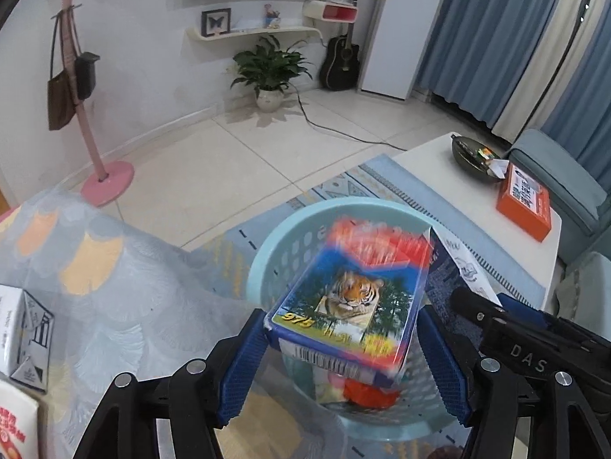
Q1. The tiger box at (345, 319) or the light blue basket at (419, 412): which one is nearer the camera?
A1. The tiger box is closer to the camera.

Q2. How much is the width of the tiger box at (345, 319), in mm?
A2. Around 53 mm across.

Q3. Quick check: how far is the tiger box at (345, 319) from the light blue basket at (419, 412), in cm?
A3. roughly 18.8 cm

